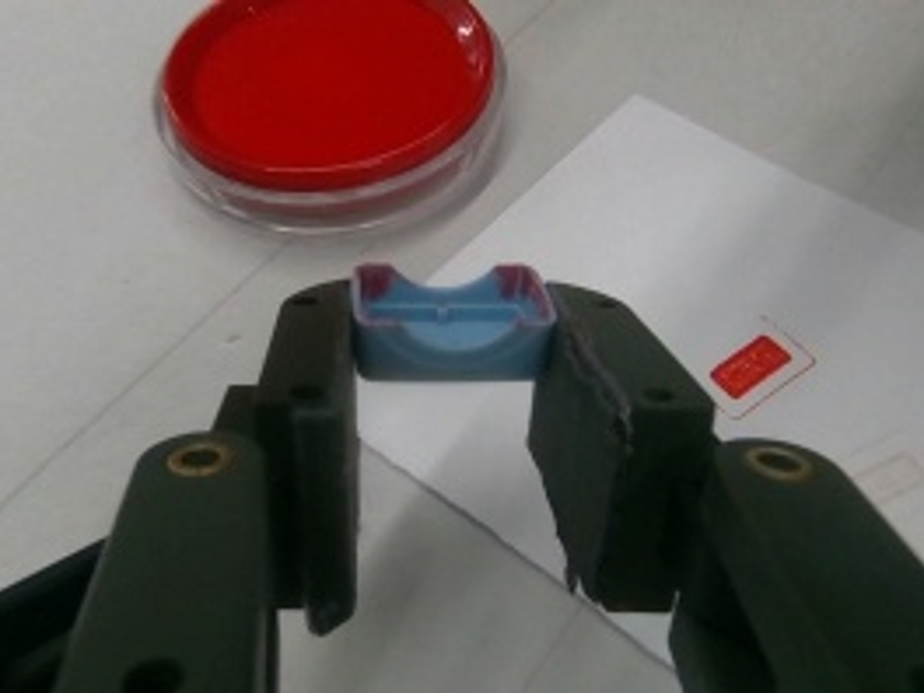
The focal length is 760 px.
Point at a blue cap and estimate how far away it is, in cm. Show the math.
Pixel: (453, 323)
Edges: (355, 321), (554, 321)
Size in pixels = 554 − 355 = 199 px
Real size ≈ 2.3 cm
Depth = focal length × real size ÷ size in pixels = 760 × 2.3 ÷ 199 = 8.8 cm
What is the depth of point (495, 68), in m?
0.164
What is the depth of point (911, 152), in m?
0.162
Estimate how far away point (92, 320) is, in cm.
15.4
